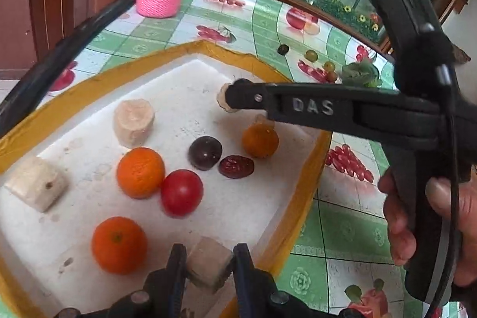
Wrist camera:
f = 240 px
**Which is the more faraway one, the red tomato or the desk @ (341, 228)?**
desk

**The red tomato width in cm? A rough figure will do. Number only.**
3

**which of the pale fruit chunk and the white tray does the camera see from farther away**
white tray

